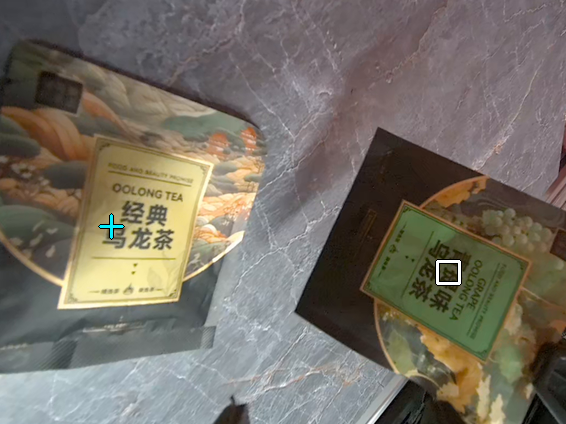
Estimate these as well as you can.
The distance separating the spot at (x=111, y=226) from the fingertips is 8.8 cm.
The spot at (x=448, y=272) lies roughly 6.2 cm from the fingertips.
